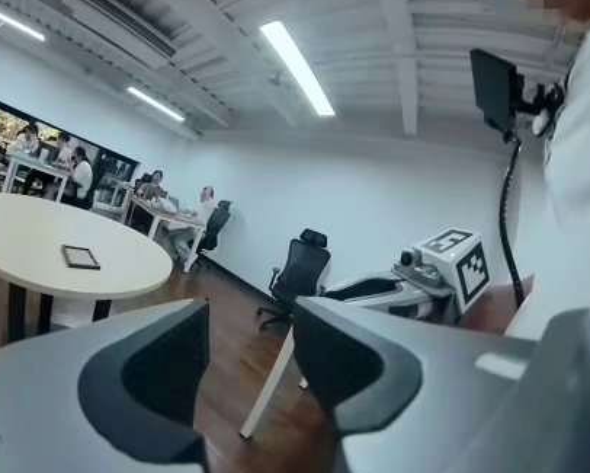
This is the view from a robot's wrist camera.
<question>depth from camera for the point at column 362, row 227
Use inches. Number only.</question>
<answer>98.9</answer>
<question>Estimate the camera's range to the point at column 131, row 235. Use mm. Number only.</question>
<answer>1016</answer>
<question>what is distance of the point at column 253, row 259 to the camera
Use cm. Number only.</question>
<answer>305.5</answer>
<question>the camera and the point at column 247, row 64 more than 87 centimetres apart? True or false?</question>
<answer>True</answer>
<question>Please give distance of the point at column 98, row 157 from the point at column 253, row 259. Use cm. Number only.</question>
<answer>353.6</answer>
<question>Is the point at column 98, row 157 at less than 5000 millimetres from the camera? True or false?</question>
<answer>True</answer>
